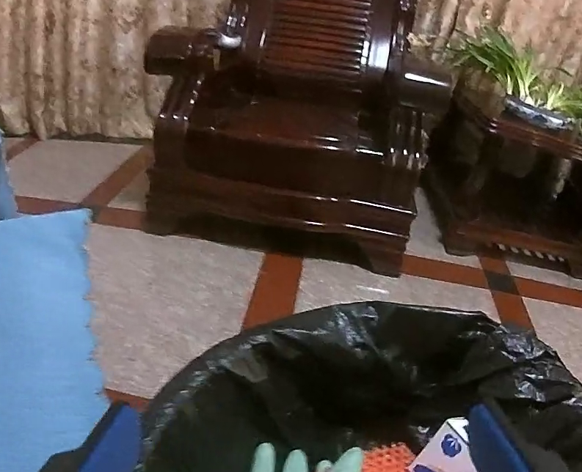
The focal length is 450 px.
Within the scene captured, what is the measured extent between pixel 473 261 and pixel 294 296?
26.90 inches

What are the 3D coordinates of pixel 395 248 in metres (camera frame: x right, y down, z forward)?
(0.306, 0.032, 1.298)

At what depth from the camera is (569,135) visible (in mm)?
1289

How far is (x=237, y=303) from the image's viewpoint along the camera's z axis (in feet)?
3.780

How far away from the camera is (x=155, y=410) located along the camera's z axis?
253mm

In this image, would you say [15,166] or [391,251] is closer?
[391,251]

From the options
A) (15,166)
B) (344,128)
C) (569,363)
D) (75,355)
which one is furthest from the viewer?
(15,166)

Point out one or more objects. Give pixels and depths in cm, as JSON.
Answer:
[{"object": "black bag", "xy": [376, 351], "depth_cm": 33.4}, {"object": "plant stand", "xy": [530, 160], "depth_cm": 186.7}]

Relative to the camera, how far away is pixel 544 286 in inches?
55.24

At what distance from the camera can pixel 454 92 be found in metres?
1.651

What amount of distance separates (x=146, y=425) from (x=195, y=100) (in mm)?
1150

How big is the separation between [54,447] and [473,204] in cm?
142.1

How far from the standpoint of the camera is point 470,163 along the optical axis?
1.461 meters

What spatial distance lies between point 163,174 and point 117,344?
539mm

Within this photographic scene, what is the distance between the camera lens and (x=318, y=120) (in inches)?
56.66

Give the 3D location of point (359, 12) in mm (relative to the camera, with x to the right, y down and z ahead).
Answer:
(252, -872, 1582)

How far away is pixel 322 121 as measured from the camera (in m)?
1.444

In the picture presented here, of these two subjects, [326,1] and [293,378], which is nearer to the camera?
[293,378]
